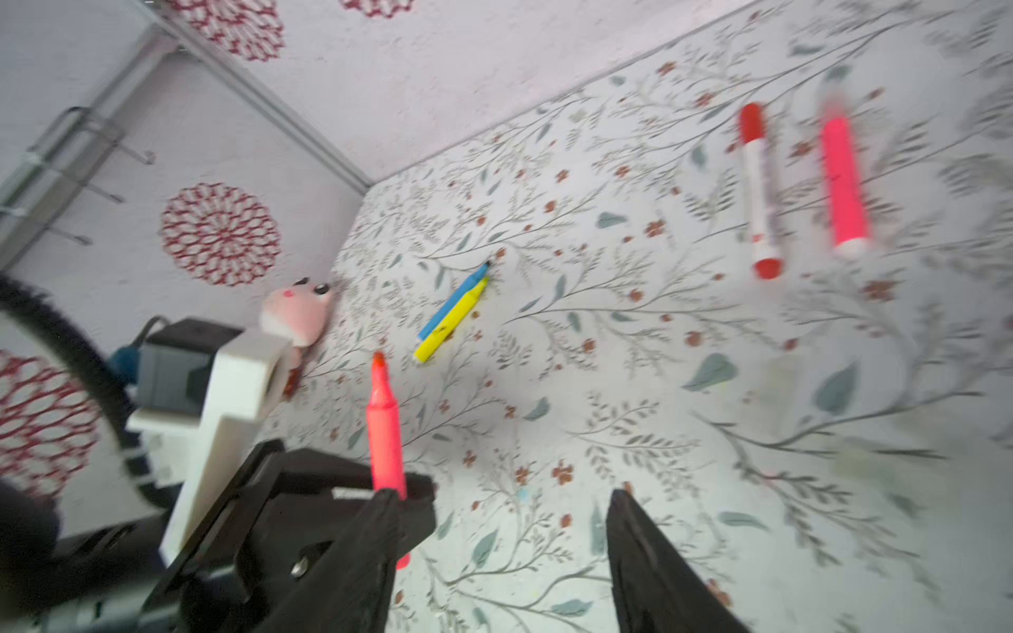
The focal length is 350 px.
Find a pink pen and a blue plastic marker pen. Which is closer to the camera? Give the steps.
Pink pen: pixel (381, 412), depth ~ 17.1 cm
Blue plastic marker pen: pixel (472, 280), depth ~ 39.8 cm
Depths: 17.1 < 39.8
Closer: pink pen
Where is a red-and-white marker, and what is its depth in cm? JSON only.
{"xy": [761, 199], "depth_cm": 24.5}
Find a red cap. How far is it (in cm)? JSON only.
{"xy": [751, 120], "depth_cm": 27.8}
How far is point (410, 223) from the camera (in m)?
0.579
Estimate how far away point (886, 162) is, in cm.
22.3
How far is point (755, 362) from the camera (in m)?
0.220
